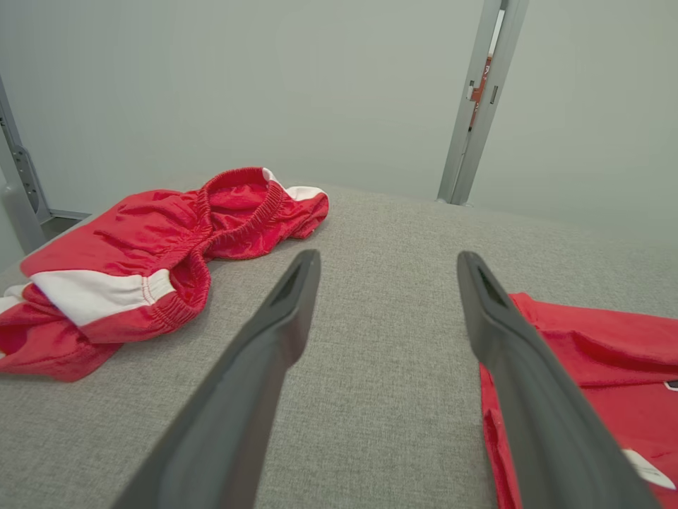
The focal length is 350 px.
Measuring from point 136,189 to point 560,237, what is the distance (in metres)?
0.898

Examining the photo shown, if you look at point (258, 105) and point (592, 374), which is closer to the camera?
point (592, 374)

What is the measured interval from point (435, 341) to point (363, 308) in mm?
60

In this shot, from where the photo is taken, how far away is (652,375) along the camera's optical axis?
0.216 m

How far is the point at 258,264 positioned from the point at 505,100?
62.5cm

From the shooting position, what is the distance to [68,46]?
0.711 meters

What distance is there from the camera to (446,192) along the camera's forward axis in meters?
0.780

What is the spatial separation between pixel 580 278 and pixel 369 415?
0.262m

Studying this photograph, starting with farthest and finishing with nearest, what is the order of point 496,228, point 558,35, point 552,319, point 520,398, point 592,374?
1. point 558,35
2. point 496,228
3. point 552,319
4. point 592,374
5. point 520,398

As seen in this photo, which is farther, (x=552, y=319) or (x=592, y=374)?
(x=552, y=319)

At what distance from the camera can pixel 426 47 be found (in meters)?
0.629

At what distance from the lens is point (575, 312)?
0.853 ft

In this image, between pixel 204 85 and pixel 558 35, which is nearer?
pixel 558 35

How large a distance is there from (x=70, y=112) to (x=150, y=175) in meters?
0.201

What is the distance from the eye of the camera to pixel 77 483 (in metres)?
0.174

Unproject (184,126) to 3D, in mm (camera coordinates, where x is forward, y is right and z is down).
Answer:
(775, -333, -278)

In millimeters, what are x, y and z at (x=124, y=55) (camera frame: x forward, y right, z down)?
(710, -428, -399)

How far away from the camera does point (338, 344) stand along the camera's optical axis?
0.241 meters

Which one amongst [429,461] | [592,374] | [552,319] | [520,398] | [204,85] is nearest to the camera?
[520,398]

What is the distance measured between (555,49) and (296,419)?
76.2 centimetres

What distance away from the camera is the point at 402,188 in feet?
2.579

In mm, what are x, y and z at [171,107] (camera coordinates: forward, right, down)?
(755, -354, -313)

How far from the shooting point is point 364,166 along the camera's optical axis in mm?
771
